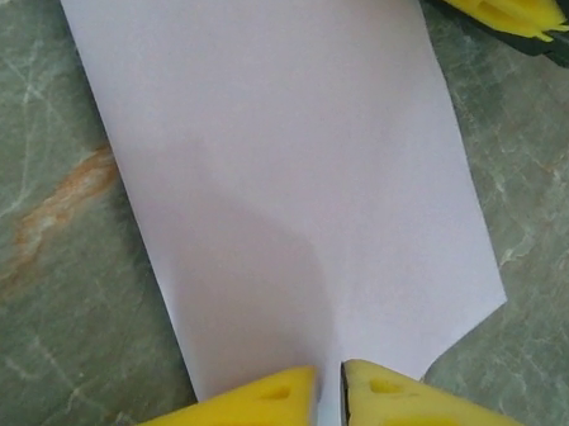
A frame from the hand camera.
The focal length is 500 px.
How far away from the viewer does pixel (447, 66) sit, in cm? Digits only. 14.2
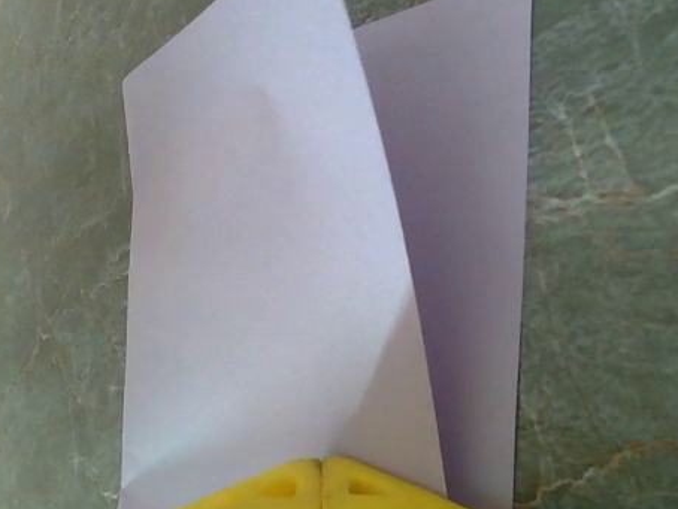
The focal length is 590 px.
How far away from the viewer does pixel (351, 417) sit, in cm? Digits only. 9.3
